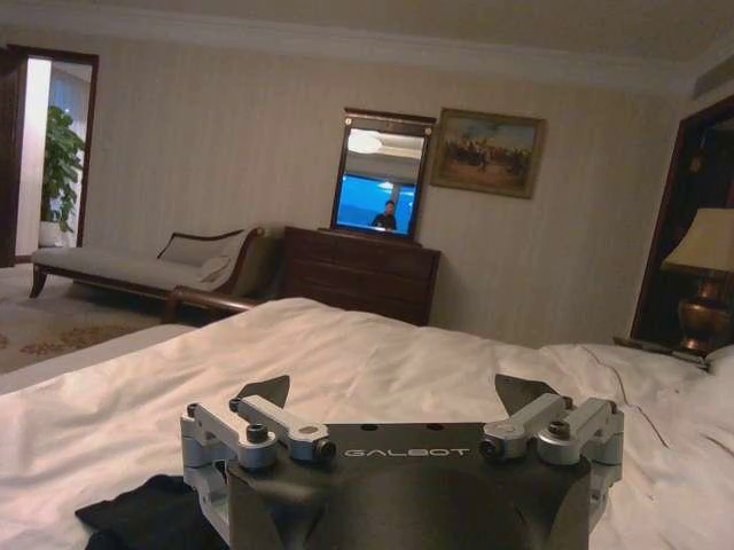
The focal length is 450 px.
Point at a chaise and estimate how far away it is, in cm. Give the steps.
Pixel: (235, 264)
Endpoints: (33, 264), (276, 261)
Span in pixels = √((276 - 33)² + (264 - 261)²) = 243 px
Real span ≈ 183.6 cm
Distance from the camera = focal length × real span / span in pixels = 450 × 183.6 / 243 = 340.0 cm
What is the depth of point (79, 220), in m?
4.112
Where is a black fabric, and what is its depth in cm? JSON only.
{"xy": [158, 516], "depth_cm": 45.8}
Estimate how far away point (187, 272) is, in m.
3.424
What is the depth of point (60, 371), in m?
1.189
